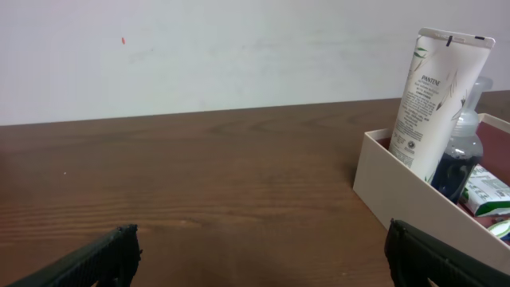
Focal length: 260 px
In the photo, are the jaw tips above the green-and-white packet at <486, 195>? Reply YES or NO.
NO
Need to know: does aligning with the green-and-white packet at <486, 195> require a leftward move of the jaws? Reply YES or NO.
NO
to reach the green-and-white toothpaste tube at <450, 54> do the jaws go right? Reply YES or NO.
YES
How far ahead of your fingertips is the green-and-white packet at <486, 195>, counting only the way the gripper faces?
17.5cm
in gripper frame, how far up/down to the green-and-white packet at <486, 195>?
down by 11.6cm
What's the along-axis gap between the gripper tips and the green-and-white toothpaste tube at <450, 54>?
16.4cm
